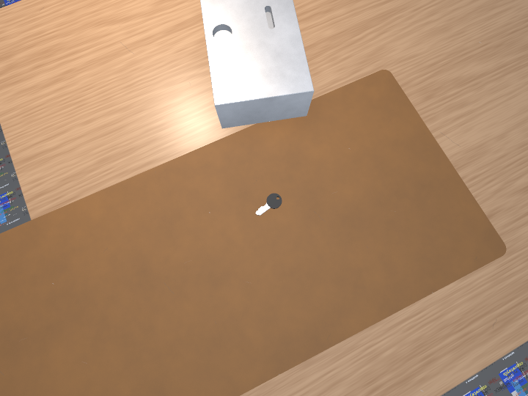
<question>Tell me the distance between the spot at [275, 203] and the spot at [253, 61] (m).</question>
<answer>0.17 metres.</answer>
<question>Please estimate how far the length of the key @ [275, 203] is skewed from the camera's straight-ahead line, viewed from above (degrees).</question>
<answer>63 degrees.</answer>
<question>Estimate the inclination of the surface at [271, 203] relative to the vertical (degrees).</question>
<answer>88 degrees.</answer>
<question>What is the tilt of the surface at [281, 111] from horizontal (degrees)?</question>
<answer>90 degrees.</answer>
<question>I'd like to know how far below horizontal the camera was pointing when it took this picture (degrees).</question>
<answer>77 degrees.</answer>
